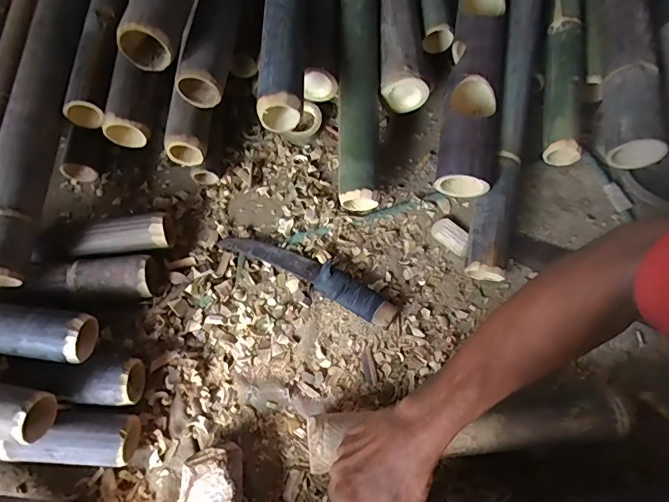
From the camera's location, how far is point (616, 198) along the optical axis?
28.11 inches

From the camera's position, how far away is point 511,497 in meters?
0.56

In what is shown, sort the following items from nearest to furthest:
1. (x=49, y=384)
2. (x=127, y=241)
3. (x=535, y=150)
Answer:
1. (x=49, y=384)
2. (x=127, y=241)
3. (x=535, y=150)

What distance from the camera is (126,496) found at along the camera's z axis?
22.02 inches

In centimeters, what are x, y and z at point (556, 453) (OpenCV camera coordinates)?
(29.0, 26.5, 57.4)

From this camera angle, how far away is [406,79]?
0.67 meters

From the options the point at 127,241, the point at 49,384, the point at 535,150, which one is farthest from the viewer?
the point at 535,150

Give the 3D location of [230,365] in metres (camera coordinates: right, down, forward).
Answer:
(-0.148, 0.163, 0.625)

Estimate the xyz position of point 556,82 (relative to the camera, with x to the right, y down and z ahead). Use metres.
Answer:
(0.362, -0.275, 0.719)

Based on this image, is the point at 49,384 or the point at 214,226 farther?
the point at 214,226

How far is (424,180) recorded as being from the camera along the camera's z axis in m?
0.74

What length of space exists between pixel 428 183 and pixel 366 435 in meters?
0.44

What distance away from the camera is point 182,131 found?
65.3 cm

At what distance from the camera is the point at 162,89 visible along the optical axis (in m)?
0.71

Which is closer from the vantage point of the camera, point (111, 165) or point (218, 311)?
point (218, 311)

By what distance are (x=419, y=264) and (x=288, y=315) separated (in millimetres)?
216

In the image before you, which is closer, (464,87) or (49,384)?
(49,384)

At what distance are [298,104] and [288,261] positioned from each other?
23.2cm

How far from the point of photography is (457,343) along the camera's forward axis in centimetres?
63.5

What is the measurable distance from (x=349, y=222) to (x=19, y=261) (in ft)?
1.50

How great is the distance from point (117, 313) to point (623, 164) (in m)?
0.78

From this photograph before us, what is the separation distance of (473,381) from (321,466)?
9.58 inches

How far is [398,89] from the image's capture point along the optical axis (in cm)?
69.0
